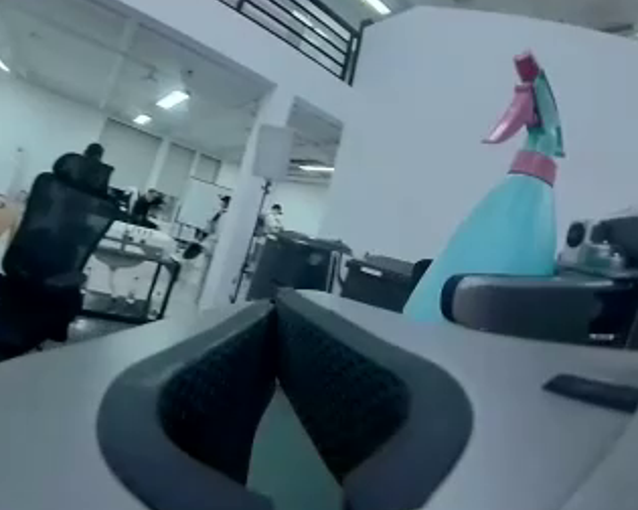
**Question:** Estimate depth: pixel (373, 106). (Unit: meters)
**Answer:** Approx. 2.77 meters.

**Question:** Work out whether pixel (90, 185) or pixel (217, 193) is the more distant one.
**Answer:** Pixel (217, 193).

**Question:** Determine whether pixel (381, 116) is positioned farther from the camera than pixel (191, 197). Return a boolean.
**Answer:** False

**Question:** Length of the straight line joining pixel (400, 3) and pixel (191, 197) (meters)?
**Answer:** Approx. 4.65 meters.

